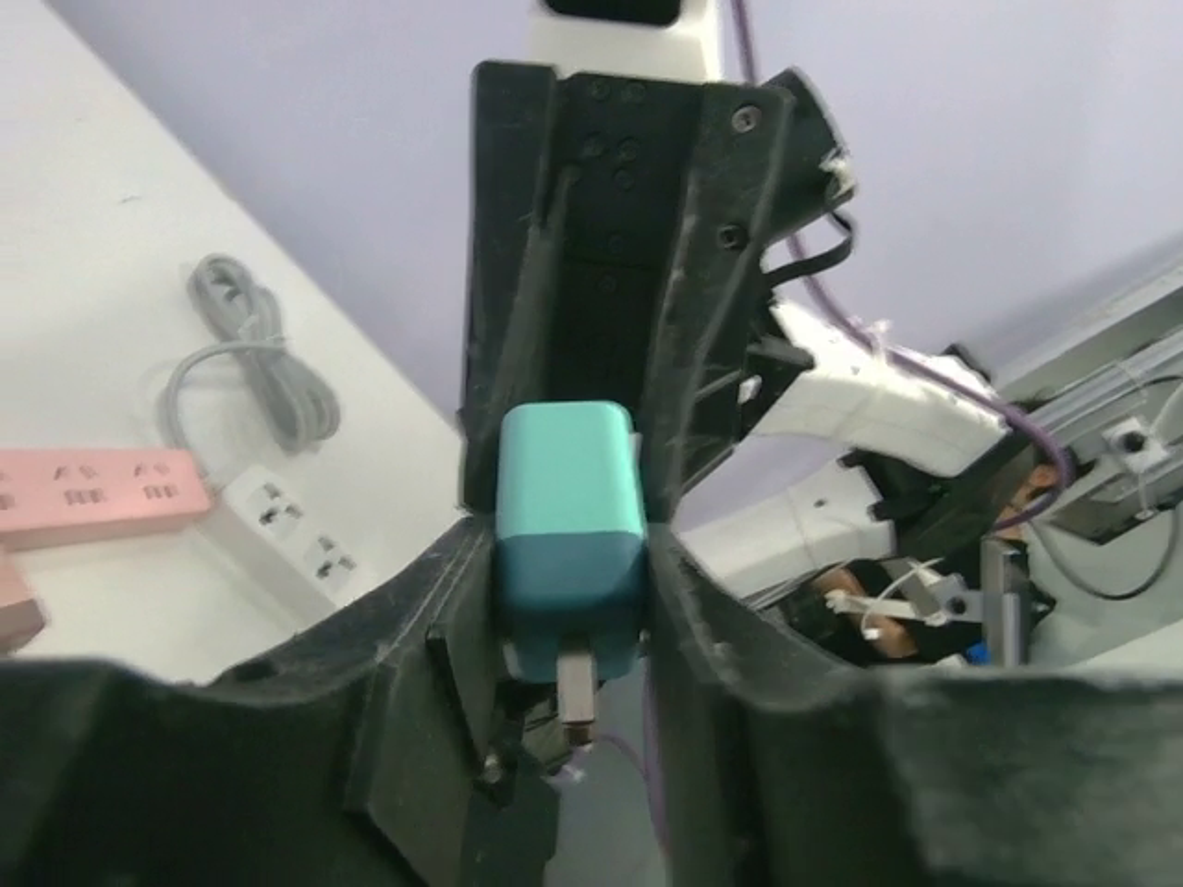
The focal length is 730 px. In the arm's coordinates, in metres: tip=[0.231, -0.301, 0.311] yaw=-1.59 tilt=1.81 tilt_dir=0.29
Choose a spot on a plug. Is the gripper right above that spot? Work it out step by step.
Plug: at (570, 536)
Going straight down, the gripper lands: left of the picture
Offset right in the picture ≈ -0.011 m (as if seen from straight overhead; perspective puts the point's pixel right of the landing spot)
Offset up in the picture ≈ -0.021 m
Picture right, in the arm's axes = (cos(yaw), sin(yaw)) = (cos(-1.59), sin(-1.59)) = (-0.019, -1.000)
Picture up, in the arm's axes = (-sin(yaw), cos(yaw)) = (1.000, -0.019)
Move = offset right · picture right + offset up · picture up = -0.011 · (-0.019, -1.000) + (-0.021) · (1.000, -0.019) = (-0.021, 0.011) m
Goal = tip + move = (0.231, -0.301) + (-0.021, 0.011) = (0.210, -0.290) m
Length of the move = √((-0.021)² + 0.011²) = 0.024 m
Lined up (within 0.02 m)? 0.024 ≥ 0.02, so no
